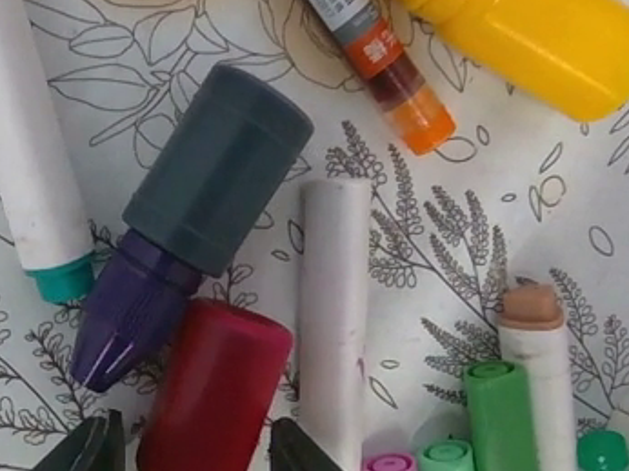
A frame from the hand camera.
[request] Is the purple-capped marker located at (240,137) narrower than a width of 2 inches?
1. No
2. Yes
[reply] 2. Yes
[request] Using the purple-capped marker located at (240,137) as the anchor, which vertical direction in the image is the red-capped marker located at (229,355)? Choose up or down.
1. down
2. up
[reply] 1. down
